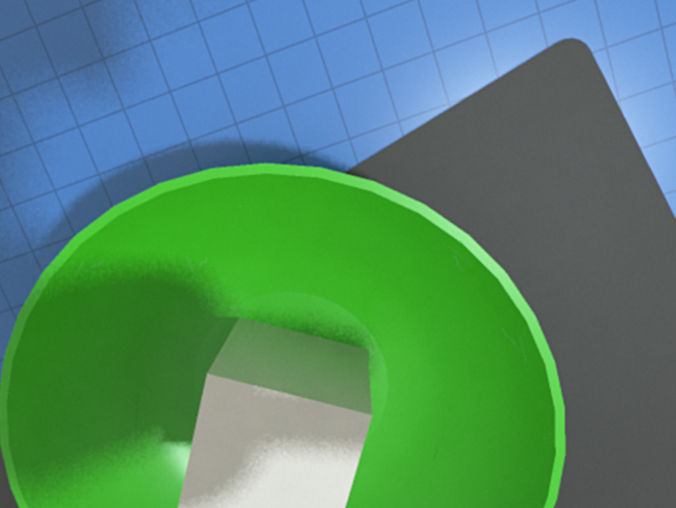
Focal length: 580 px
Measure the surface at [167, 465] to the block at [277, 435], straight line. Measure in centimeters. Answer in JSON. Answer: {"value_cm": 8}
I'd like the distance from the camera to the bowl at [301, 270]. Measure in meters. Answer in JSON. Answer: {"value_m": 0.23}
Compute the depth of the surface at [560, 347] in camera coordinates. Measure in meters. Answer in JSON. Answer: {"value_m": 0.24}
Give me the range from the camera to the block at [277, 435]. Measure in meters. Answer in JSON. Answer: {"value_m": 0.19}
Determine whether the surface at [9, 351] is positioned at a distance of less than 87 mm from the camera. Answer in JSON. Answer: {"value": false}
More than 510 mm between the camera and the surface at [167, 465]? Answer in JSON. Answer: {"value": false}
